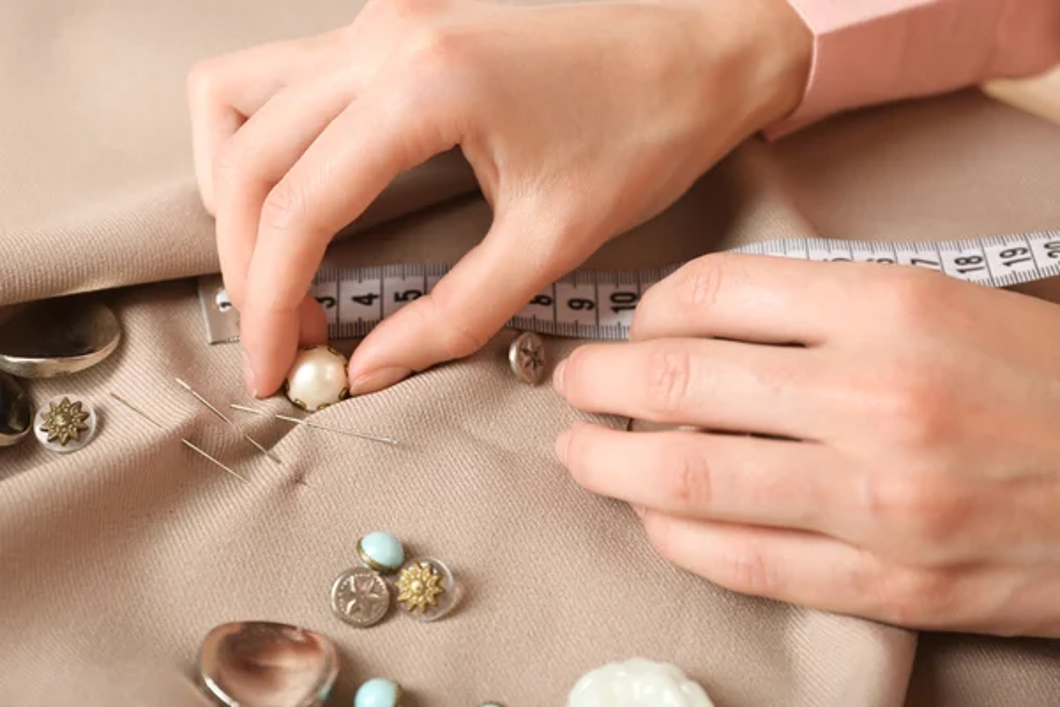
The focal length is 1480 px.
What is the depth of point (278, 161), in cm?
31.1
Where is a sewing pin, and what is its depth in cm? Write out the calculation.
Location: (318, 426)
Edges: (232, 405), (396, 444)
Span in the image = sqrt((396 - 232)**2 + (444 - 405)**2) = 169 px
Physical span ~ 3.4 cm
Distance from the camera = focal length * physical span / span in the image = 1480 * 3.4 / 169 = 29.8 cm
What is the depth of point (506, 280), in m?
0.31
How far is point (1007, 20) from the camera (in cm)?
37.1
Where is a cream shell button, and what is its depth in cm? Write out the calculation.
Location: (317, 379)
Edges: (292, 402), (341, 354)
Span in the image = sqrt((341 - 292)**2 + (402 - 354)**2) = 69 px
Physical span ~ 1.4 cm
Distance from the camera = focal length * physical span / span in the image = 1480 * 1.4 / 69 = 30.0 cm
